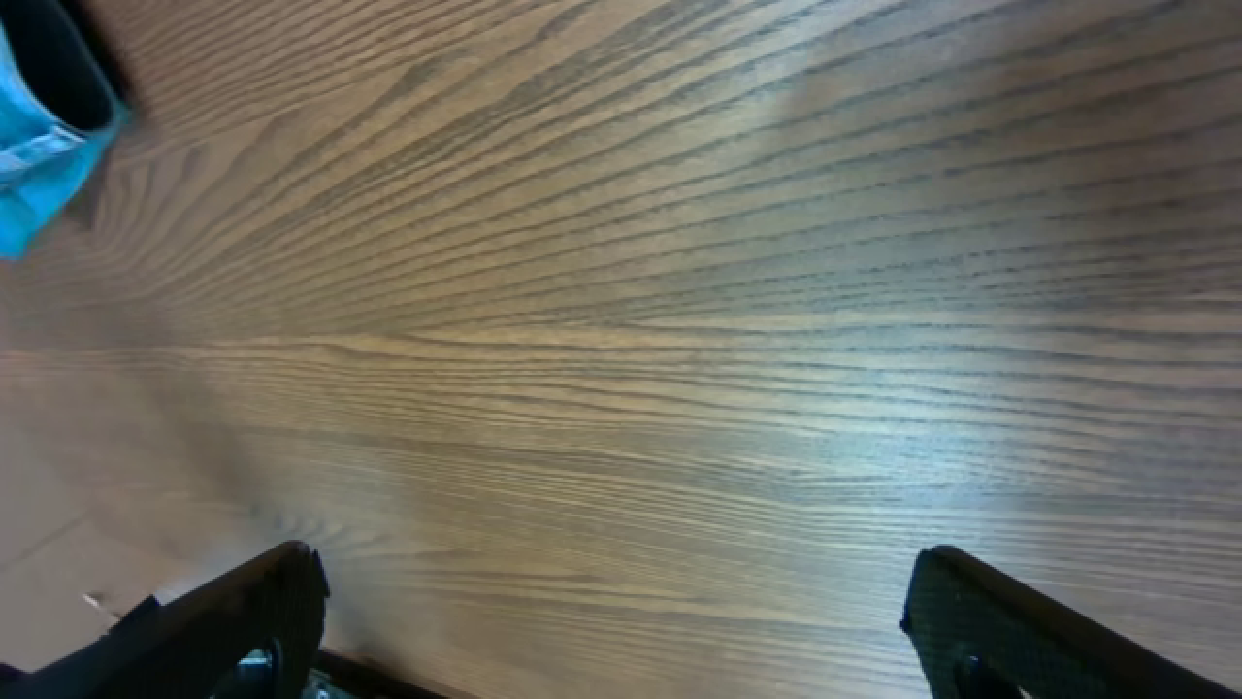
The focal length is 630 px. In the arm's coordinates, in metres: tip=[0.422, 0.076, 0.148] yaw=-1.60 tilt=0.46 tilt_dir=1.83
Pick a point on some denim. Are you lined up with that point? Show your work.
Denim: pixel (49, 152)
Where the gripper would land: (813, 234)
Error right in the picture ≈ -0.413 m
Error up in the picture ≈ -0.013 m, after correcting for the viewing angle (in raw pixels, the point is above the landing spot)
Picture right, in the arm's axes = (cos(yaw), sin(yaw)) = (cos(-1.60), sin(-1.60)) = (-0.029, -1.000)
Picture up, in the arm's axes = (-sin(yaw), cos(yaw)) = (1.000, -0.029)
Move = error right * picture right + error up * picture up = -0.413 * (-0.029, -1.000) + (-0.013) * (1.000, -0.029) = (-0.001, 0.413) m
New position = tip + move = (0.422, 0.076) + (-0.001, 0.413) = (0.421, 0.489) m
Length of the move = sqrt((-0.001)^2 + 0.413^2) = 0.413 m
Lined up (within 0.02 m)? 0.413 >= 0.02, so no
